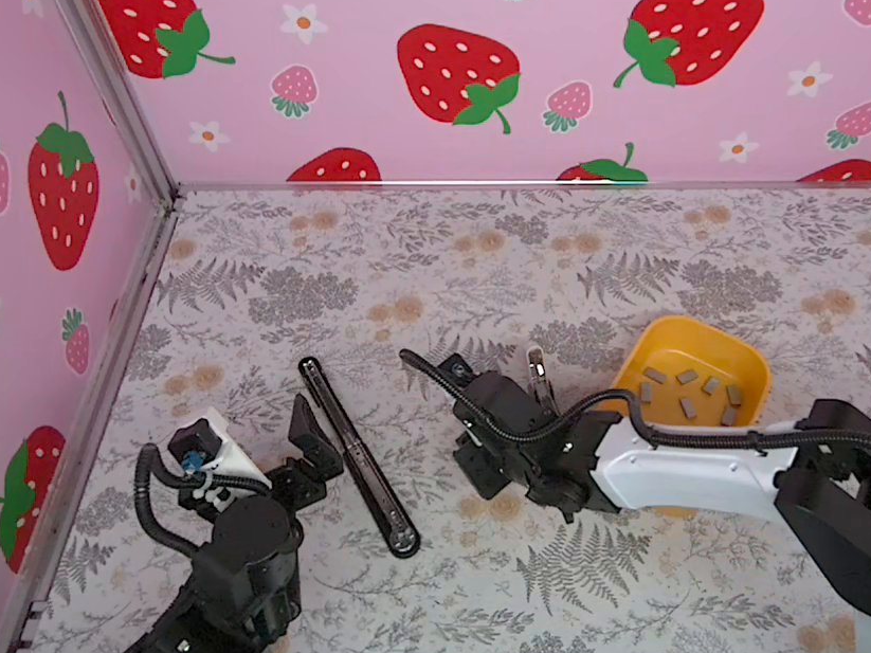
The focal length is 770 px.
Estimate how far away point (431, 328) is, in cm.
107.2
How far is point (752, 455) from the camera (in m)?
0.540
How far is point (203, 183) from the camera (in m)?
1.270
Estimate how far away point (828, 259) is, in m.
1.152
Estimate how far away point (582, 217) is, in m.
1.204
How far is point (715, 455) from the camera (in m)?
0.563
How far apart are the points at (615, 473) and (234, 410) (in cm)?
56.6
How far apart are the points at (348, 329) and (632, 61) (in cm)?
55.2
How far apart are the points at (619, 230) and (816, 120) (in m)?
0.343
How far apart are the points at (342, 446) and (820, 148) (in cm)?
86.0
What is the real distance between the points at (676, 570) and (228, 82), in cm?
88.1
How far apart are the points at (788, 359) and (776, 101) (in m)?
0.393
